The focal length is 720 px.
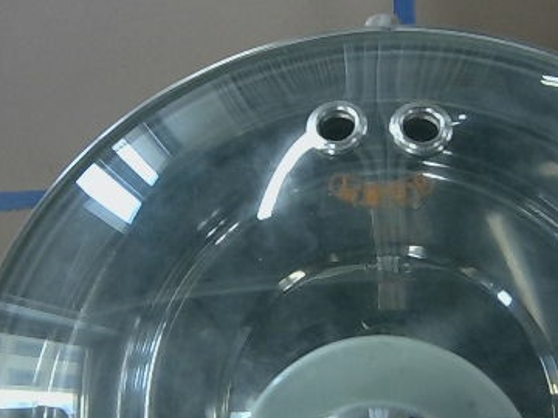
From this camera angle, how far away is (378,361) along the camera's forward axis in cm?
15.6

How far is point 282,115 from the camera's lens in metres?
0.210

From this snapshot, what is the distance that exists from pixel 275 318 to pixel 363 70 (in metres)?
0.081

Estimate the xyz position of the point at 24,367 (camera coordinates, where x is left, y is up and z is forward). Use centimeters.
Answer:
(7.2, -4.5, 20.8)

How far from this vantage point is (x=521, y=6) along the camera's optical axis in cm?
32.9

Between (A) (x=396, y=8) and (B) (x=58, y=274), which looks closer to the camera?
(B) (x=58, y=274)

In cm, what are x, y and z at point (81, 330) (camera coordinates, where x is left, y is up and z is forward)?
(5.7, -3.5, 21.3)

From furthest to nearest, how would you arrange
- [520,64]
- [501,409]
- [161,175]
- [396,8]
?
[396,8] → [161,175] → [520,64] → [501,409]

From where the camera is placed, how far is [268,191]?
216 millimetres

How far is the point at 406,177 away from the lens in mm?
211

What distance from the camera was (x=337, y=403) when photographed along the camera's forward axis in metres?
0.152

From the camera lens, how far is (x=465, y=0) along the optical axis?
1.095 feet

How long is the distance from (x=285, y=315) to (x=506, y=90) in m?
0.096

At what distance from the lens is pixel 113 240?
0.213 m

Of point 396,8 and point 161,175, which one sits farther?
point 396,8

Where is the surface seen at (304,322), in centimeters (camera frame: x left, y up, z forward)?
(-0.8, -3.6, 22.7)

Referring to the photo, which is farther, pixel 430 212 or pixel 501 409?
pixel 430 212

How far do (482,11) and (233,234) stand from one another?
0.612ft

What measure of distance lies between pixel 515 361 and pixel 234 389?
85 millimetres

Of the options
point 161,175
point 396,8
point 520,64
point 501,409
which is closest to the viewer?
point 501,409

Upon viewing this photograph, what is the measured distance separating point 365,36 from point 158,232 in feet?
0.274

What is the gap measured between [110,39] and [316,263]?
0.195m

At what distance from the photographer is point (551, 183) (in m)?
0.200
